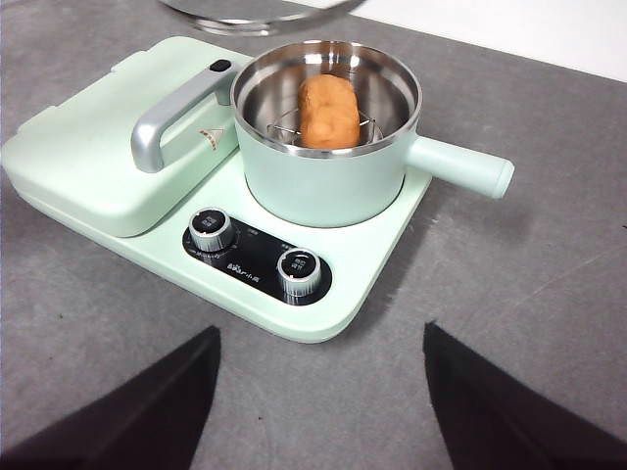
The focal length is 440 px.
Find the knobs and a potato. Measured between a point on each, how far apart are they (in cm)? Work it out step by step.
Knobs: pixel (298, 273), depth ≈ 33.2 cm
Potato: pixel (329, 110), depth ≈ 35.5 cm
Offset in the image plane ≈ 13.2 cm
Depth offset = 35.5 - 33.2 = 2.3 cm
Distance = √(offset in the image plane² + depth offset²) = √(13.2² + 2.3²) = 13.4 cm
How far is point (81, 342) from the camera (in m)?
0.374
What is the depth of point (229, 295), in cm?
33.9
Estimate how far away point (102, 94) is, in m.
0.449
